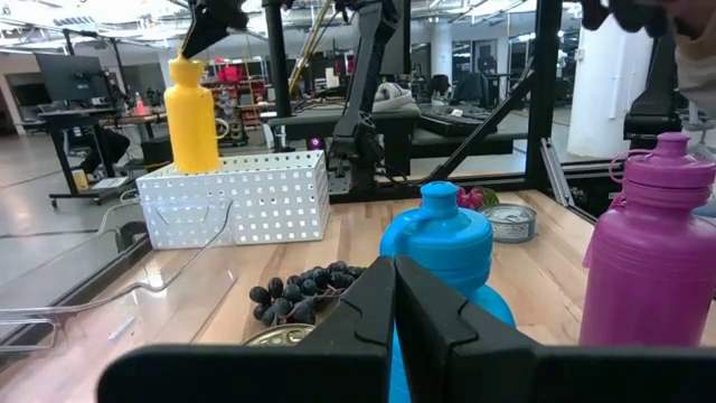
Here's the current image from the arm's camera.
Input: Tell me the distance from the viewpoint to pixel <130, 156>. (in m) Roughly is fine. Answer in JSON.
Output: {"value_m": 4.7}
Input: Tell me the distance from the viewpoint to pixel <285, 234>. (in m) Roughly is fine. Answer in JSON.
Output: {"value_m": 0.6}
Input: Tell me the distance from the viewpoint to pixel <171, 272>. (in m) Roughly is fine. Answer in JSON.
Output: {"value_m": 0.5}
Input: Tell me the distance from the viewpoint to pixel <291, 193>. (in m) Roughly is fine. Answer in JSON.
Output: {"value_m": 0.6}
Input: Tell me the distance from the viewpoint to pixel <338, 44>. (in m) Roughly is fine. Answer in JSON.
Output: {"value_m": 4.2}
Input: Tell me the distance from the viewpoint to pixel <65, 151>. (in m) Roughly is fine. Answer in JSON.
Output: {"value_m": 3.8}
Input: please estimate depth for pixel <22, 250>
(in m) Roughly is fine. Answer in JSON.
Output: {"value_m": 3.0}
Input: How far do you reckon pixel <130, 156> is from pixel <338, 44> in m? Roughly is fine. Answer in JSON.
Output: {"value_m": 3.1}
